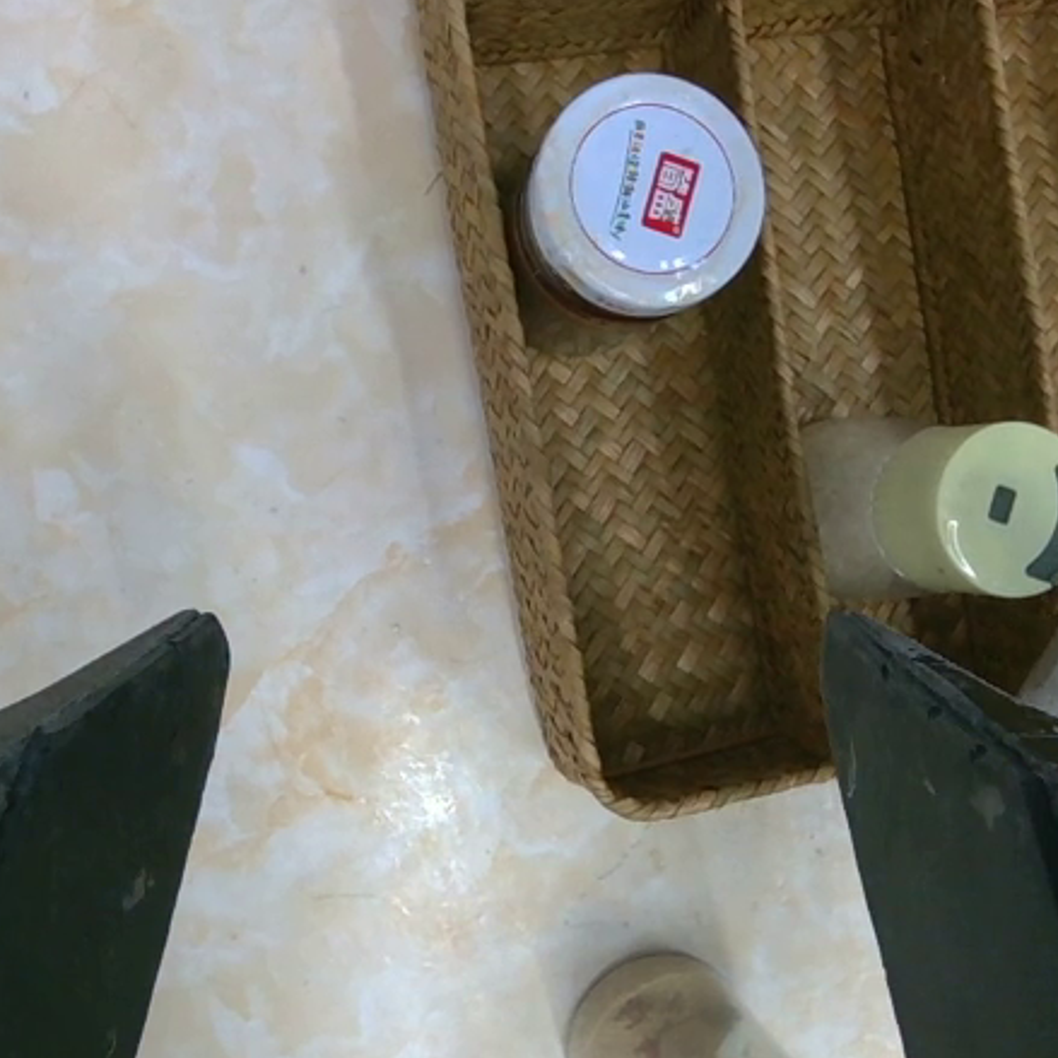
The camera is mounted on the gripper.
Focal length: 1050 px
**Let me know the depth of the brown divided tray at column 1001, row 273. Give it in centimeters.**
34.3 cm.

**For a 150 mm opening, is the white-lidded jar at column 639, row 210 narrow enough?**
Yes.

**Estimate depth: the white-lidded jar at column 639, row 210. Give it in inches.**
10.6 in.

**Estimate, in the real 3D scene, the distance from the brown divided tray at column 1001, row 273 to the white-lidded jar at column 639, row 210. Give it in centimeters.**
14.8 cm.

